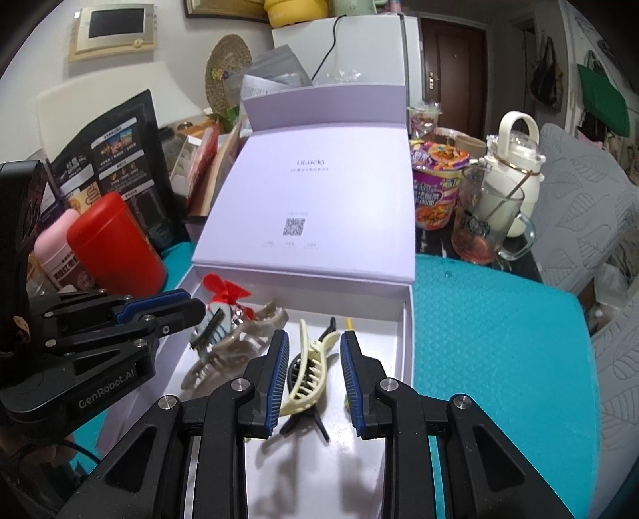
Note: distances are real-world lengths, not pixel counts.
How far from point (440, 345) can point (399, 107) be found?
0.282m

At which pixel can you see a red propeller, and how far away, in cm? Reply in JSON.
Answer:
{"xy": [224, 292], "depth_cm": 18.1}

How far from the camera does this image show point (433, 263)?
0.857 ft

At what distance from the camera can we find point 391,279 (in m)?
0.192

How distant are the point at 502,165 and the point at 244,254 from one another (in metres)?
0.357

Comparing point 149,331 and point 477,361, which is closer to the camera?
point 149,331

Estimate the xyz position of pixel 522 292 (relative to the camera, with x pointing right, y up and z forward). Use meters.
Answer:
(0.244, -0.024, 0.210)

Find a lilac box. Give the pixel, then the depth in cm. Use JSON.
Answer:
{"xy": [405, 339], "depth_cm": 17.5}

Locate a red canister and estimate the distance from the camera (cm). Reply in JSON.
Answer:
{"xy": [114, 244], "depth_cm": 22.5}

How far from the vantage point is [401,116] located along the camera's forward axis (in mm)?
257

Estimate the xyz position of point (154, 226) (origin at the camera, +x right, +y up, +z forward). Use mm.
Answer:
(-244, 70, 316)

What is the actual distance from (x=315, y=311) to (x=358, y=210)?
10.6 centimetres

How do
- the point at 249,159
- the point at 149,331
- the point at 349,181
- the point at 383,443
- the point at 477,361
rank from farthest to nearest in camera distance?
the point at 249,159, the point at 349,181, the point at 477,361, the point at 383,443, the point at 149,331

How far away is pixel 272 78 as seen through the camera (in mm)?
352

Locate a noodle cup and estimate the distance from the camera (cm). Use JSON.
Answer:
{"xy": [435, 188], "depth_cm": 27.9}

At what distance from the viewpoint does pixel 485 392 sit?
15.9cm

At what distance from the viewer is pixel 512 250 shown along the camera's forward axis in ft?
0.925

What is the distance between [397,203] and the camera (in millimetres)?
216

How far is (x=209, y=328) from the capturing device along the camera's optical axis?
0.173 metres

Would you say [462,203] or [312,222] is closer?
[312,222]

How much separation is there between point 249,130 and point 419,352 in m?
0.368
